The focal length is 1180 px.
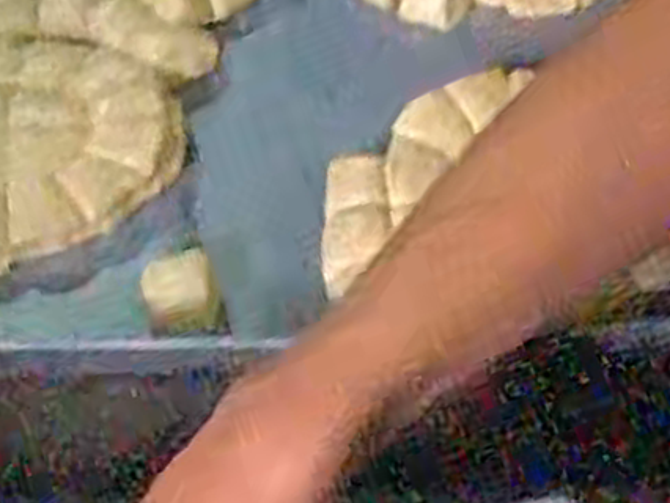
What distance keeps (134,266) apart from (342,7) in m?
0.20

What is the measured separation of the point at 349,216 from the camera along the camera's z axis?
1.973 feet

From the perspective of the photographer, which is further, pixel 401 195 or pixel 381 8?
pixel 381 8

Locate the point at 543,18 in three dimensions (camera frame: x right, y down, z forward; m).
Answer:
(0.118, -0.133, 0.676)

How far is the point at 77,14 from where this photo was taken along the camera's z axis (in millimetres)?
673

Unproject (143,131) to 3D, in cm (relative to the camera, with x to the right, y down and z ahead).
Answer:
(-10.1, -6.4, 62.1)

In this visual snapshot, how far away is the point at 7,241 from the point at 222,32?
0.17 meters

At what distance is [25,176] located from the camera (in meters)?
0.61

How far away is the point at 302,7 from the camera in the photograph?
674mm

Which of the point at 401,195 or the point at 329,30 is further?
the point at 329,30

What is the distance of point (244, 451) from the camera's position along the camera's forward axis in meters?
0.35

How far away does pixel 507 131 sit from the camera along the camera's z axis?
24.36 inches

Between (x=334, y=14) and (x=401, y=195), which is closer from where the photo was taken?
(x=401, y=195)

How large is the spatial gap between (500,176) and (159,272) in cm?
18.2

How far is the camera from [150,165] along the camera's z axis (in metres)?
0.61

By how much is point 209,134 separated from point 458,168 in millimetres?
132

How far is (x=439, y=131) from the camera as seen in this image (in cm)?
61.7

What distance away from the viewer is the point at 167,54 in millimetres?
651

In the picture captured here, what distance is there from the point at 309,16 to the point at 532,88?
0.14 metres

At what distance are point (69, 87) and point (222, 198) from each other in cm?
10.7

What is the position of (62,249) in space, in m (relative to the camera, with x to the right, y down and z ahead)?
(-0.139, -0.001, 0.597)
